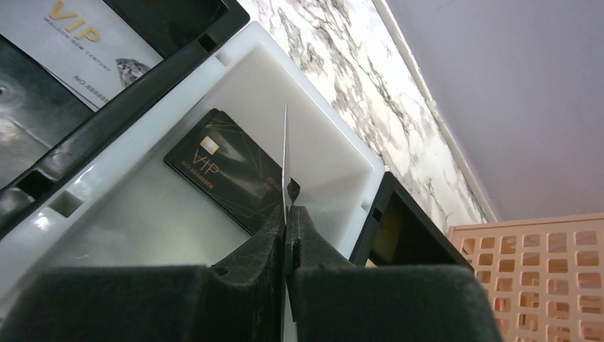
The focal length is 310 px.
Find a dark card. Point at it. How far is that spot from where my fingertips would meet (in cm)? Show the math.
Where the fingertips would meet: at (290, 211), depth: about 14.9 cm
Dark card: at (216, 157), depth: about 21.0 cm
Ahead = object depth - fingertip depth = 21.0 - 14.9 = 6.1 cm
Right of the fingertips: about -5.3 cm
Down from the fingertips: about -2.9 cm
Straight-line distance = sqrt(ahead^2 + right^2 + down^2) = sqrt(6.1^2 + (-5.3)^2 + (-2.9)^2) = 8.6 cm
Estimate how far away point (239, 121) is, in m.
0.219
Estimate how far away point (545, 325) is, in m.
0.247
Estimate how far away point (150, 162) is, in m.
0.188
